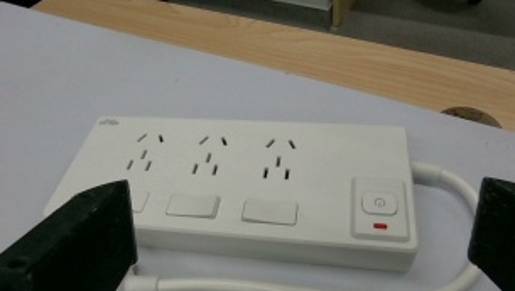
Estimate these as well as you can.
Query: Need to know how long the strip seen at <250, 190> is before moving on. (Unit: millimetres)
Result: 209 mm.
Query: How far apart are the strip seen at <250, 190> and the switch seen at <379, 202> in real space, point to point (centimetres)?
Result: 7.1 cm.
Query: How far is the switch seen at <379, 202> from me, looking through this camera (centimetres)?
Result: 19.4 cm.
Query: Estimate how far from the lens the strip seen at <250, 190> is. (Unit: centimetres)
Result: 21.1 cm.
